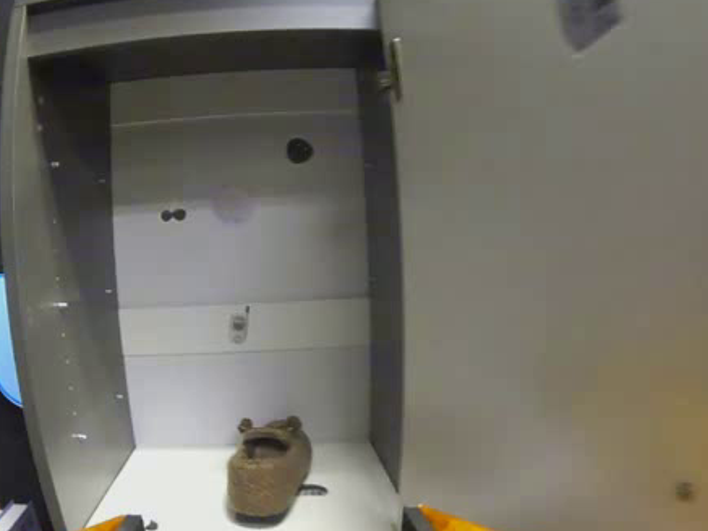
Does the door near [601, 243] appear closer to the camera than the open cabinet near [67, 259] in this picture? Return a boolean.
true
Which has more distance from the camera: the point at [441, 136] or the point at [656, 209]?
the point at [441, 136]
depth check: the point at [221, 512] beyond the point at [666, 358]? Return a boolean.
true
